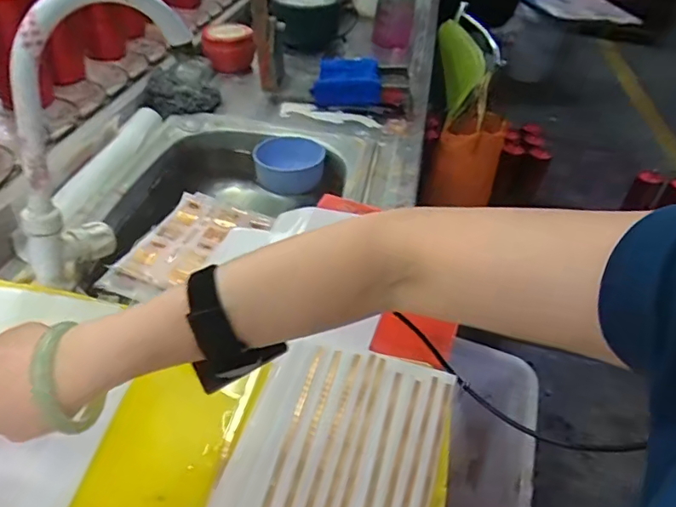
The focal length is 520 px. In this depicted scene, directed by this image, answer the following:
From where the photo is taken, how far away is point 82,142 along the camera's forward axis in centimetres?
73.2

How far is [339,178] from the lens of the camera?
0.811 metres

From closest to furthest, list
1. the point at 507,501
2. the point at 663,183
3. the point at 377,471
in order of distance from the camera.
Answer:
the point at 377,471 → the point at 507,501 → the point at 663,183

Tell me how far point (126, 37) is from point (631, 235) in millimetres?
1027

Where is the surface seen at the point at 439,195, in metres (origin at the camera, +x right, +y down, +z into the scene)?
(0.241, -0.138, 1.223)

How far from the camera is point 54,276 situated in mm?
536

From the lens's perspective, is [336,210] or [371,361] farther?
[336,210]

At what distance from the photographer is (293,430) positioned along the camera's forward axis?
43.7 cm

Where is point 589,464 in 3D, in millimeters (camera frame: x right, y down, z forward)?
(528, 444, 1083)

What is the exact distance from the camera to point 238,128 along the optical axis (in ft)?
2.891

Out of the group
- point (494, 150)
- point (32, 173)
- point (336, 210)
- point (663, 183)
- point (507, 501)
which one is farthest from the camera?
point (663, 183)

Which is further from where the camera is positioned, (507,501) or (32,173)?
(507,501)

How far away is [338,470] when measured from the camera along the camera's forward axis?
0.422 m

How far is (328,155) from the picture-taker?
816 millimetres

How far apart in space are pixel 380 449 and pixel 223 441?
132 mm

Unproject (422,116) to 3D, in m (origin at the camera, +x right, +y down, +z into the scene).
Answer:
(0.157, -0.255, 0.958)

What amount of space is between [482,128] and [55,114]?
2.605ft

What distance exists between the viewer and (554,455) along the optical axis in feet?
3.586

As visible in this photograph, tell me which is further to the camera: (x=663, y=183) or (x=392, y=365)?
(x=663, y=183)

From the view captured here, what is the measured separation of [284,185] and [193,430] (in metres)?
0.466

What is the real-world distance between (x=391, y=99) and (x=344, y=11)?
373 millimetres

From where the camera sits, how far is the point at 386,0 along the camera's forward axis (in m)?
1.182

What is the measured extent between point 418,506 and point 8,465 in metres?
0.325
